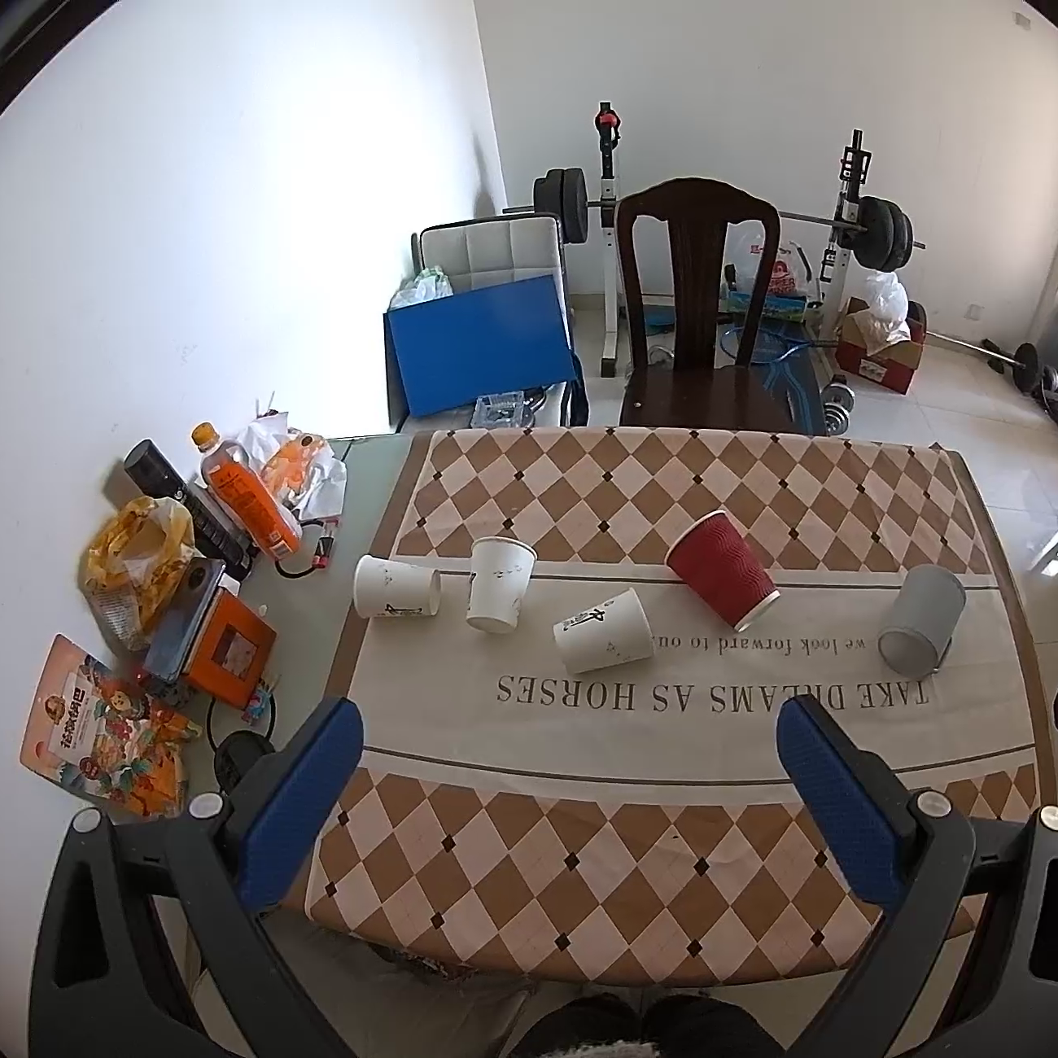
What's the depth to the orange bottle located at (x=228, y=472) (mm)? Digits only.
502
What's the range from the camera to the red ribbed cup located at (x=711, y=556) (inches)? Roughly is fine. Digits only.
20
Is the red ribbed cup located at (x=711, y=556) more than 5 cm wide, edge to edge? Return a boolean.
true
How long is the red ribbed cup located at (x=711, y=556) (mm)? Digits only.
116
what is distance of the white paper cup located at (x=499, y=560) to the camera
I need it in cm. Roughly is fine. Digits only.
53
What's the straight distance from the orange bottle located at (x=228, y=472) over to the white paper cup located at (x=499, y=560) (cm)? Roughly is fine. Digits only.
36
